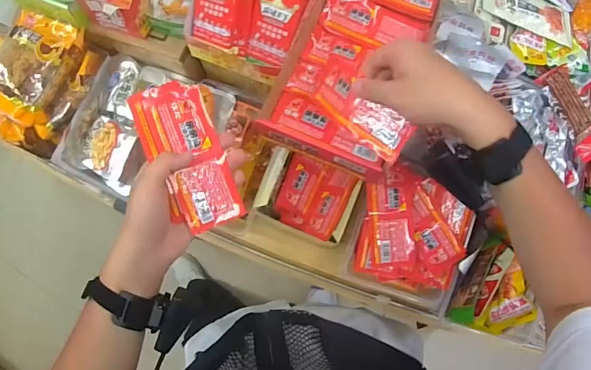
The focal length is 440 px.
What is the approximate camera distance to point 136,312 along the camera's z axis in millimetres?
390

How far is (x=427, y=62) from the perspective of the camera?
357 millimetres

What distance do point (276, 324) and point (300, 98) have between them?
264 millimetres

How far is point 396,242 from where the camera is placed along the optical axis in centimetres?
57.5

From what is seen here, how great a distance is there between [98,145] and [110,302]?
10.50 inches

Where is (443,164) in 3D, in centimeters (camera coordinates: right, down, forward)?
(13.3, -1.7, 37.2)

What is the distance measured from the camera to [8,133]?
570 millimetres

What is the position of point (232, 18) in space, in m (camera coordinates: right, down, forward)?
(-0.074, -0.195, 0.480)

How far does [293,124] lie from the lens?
0.514 m

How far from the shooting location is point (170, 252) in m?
0.405

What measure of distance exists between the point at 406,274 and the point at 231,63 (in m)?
0.369

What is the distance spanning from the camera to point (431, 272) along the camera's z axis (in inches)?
22.72

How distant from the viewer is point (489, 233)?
0.573 meters

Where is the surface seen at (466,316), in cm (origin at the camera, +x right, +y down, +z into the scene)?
(24.6, 19.4, 57.5)

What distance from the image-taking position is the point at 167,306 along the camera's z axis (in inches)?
16.28
